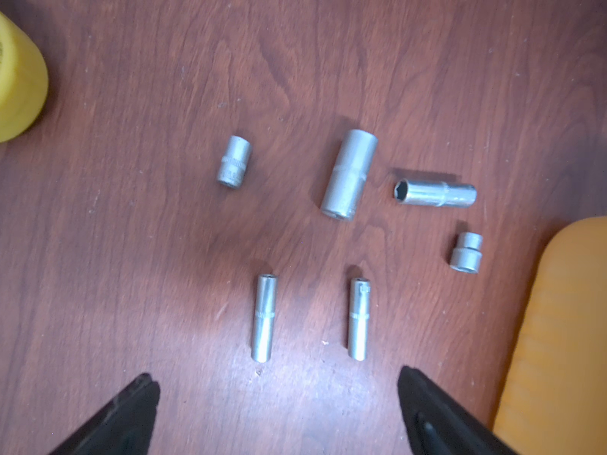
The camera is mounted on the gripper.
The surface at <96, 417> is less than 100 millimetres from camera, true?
yep

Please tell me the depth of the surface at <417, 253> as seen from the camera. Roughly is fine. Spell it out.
one hundred seventy-eight millimetres

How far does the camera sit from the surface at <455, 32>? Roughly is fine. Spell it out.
one hundred seventy-nine millimetres

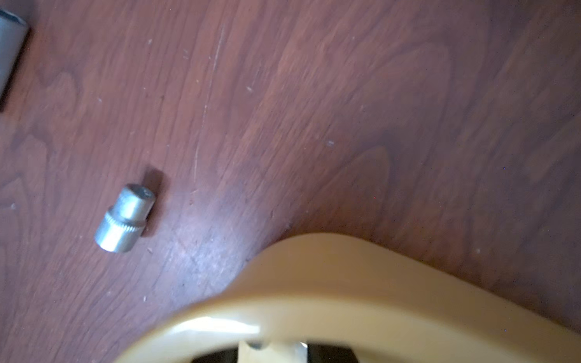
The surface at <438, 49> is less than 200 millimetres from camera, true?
yep

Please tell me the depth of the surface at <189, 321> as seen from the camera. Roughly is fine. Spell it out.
fifty-two millimetres

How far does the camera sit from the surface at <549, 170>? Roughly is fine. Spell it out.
eighty-eight millimetres

